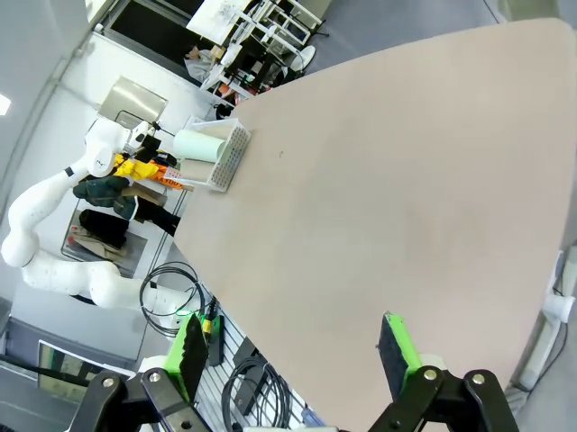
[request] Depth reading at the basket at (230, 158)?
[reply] 2.9 feet
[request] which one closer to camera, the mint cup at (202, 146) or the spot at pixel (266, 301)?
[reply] The spot at pixel (266, 301)
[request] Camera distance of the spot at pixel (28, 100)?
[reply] 8.7 feet
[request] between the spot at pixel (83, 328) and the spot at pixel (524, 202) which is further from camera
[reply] The spot at pixel (83, 328)
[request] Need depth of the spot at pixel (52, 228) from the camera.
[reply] 11.4 feet
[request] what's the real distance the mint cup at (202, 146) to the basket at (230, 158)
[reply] 0.4 feet
